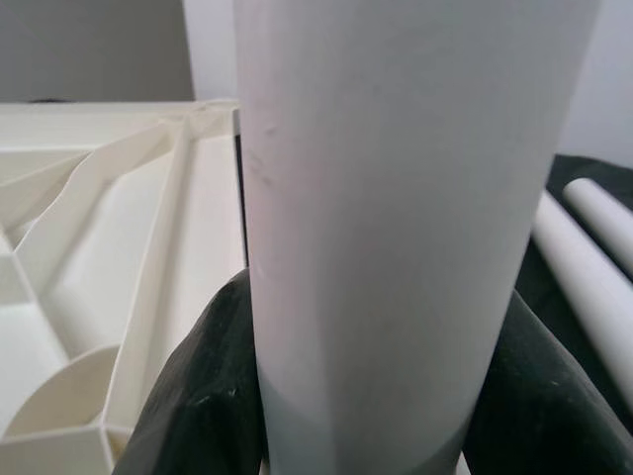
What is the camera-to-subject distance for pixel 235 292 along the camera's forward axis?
7.2 cm

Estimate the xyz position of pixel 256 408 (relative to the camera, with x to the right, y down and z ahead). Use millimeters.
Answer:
(-10, 27, 62)

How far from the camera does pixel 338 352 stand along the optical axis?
0.05 metres

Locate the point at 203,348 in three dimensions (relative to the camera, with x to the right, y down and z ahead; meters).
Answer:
(-0.018, 0.018, 0.062)

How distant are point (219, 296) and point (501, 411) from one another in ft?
0.16

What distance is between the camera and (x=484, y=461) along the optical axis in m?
0.06

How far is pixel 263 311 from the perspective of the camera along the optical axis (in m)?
0.06

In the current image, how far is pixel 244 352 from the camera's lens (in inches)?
2.40

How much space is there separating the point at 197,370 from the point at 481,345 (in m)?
0.04

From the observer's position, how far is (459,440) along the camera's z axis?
0.06 meters

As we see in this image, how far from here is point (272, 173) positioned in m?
0.05

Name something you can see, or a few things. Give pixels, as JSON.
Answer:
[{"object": "leg", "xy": [397, 198]}]

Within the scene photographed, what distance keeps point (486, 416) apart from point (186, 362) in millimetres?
47

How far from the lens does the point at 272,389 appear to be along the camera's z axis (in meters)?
0.06

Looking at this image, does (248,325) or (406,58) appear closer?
(406,58)

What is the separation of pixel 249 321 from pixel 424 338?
2.8 cm
